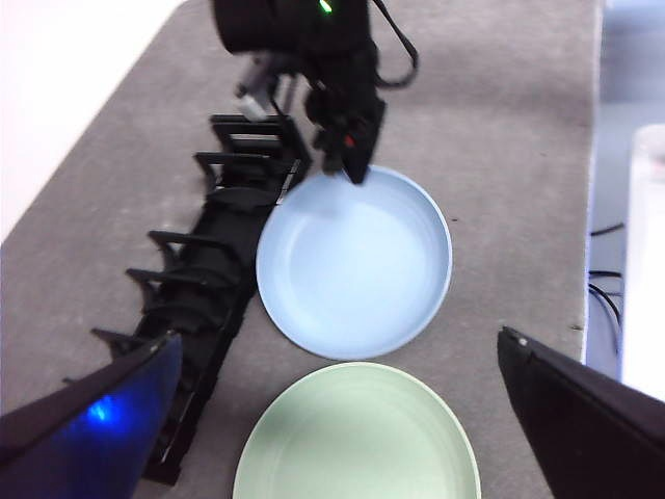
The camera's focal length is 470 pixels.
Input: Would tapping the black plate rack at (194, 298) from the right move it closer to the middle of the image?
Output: no
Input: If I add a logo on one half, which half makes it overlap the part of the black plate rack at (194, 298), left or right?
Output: left
